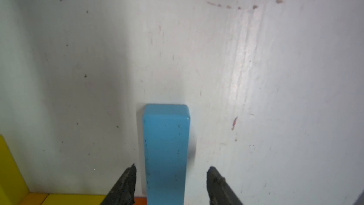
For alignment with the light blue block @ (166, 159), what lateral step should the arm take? Measured left/right from the fingertips, the light blue block @ (166, 159) sits 4 mm to the left.
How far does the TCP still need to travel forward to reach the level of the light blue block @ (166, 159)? In the gripper's forward direction, the gap from the tips to the light blue block @ (166, 159) measures 6 mm.
